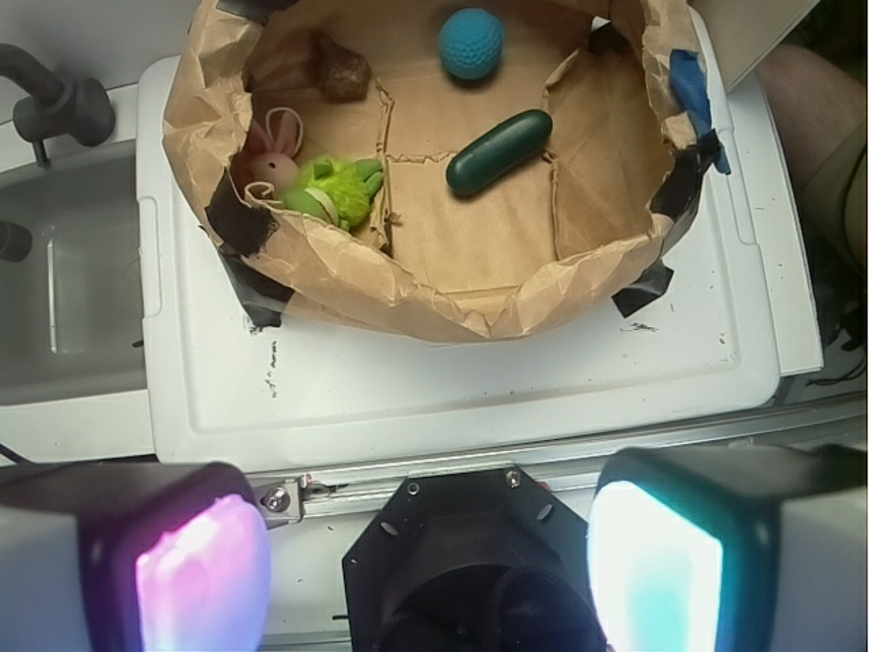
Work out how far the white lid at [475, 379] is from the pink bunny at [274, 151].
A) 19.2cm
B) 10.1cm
A
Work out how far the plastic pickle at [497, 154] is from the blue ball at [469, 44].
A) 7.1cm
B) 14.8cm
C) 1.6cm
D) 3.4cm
A
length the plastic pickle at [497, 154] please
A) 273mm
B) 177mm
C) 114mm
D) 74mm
D
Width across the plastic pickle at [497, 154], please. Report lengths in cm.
2.8cm
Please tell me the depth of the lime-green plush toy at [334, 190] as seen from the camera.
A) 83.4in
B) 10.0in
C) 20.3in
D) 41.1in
B
